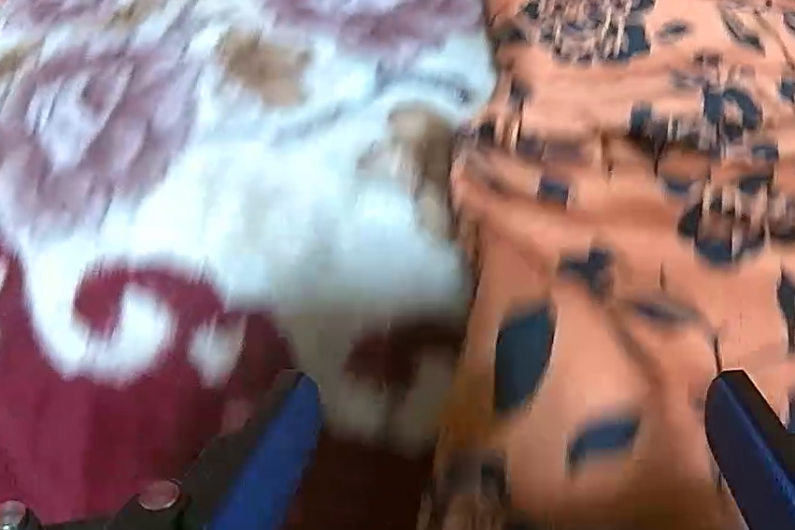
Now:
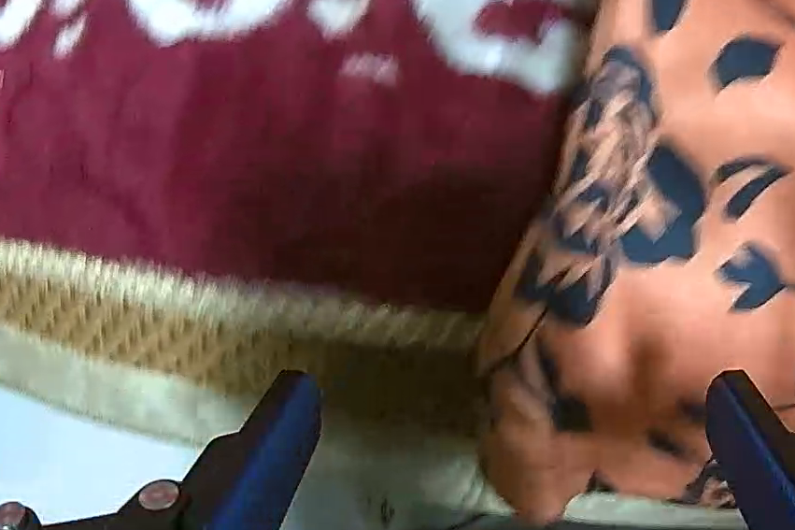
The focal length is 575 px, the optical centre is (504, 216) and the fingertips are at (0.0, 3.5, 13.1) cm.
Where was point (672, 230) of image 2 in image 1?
out of view
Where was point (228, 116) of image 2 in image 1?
[126, 455]
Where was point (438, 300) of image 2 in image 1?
out of view
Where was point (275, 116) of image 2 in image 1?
[165, 461]
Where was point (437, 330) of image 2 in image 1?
out of view
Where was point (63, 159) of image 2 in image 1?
out of view
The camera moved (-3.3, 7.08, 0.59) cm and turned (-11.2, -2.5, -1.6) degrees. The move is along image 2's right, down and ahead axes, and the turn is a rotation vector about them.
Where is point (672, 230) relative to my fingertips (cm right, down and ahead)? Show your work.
Same point in image 1: out of view, so can't triangulate
Depth by eye ≈ 14.3 cm
Right of the camera = (x − centre x) × depth ÷ focal length = (672 − 504) × 14.3 ÷ 575 = 4.2 cm
Down from the camera = (y − centre y) × depth ÷ focal length = (230 − 216) × 14.3 ÷ 575 = 0.3 cm
From the fingertips = (right, down, depth) − fingertips = (4.2, 0.3, 14.3) − (0.0, 3.5, 13.1) = (4.2, -3.2, 1.2) cm
Between the fingers? no
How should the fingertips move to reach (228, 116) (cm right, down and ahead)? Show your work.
Same point in image 1: (126, 455)
Lens distortion: too large to triangulate
Depth by eye ≈ 14.7 cm
Right of the camera ≈ -7.8 cm
Down from the camera ≈ -2.8 cm
From the fingertips = (right, down, depth) − fingertips = (-7.8, -2.8, 14.7) − (0.0, 3.5, 13.1) = (-7.8, -6.3, 1.6) cm
Between the fingers? no
